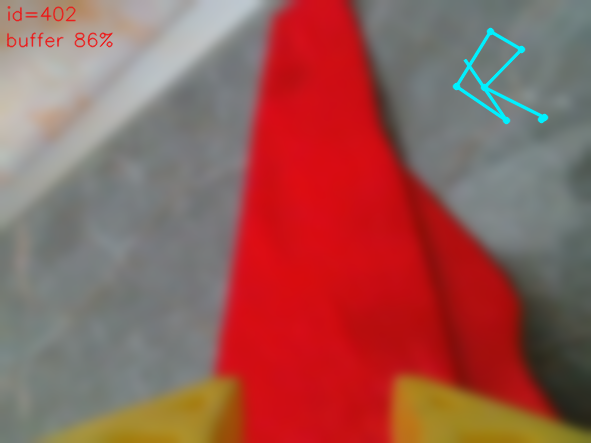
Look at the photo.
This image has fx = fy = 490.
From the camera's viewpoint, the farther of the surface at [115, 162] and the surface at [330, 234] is the surface at [115, 162].
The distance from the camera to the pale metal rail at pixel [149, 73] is 198 millimeters.
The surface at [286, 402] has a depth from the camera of 160 millimeters.
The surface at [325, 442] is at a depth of 154 millimeters.
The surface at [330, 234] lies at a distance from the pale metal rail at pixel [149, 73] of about 106 millimeters.
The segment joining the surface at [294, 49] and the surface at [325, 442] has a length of 124 millimeters.
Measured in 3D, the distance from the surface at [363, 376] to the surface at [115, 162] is 136 millimeters.
